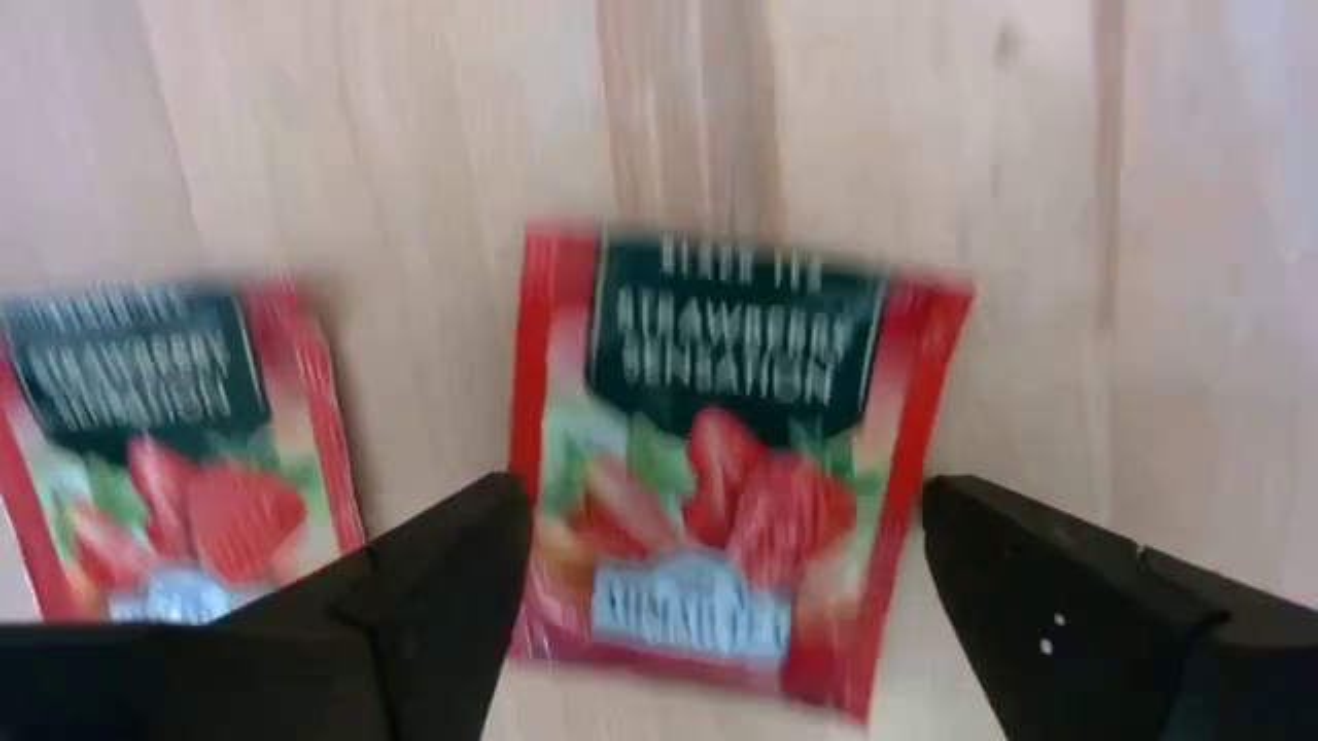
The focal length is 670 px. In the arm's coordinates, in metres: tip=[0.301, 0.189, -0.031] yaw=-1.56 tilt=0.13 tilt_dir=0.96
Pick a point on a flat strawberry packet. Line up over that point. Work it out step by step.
Flat strawberry packet: at (719, 464)
Where the gripper would land: (728, 481)
Gap right in the image: about -0.001 m
Gap up in the image: about 0.009 m
Image right, in the arm's axes = (cos(yaw), sin(yaw)) = (cos(-1.56), sin(-1.56)) = (0.011, -1.000)
Image up, in the arm's axes = (-sin(yaw), cos(yaw)) = (1.000, 0.011)
Move = gap right * image right + gap up * image up = -0.001 * (0.011, -1.000) + 0.009 * (1.000, 0.011) = (0.009, 0.001) m
New position = tip + move = (0.301, 0.189) + (0.009, 0.001) = (0.310, 0.190) m
Length of the move = sqrt(0.009^2 + 0.001^2) = 0.009 m
Lined up to begin with (within 0.02 m)? 0.009 < 0.02, so yes
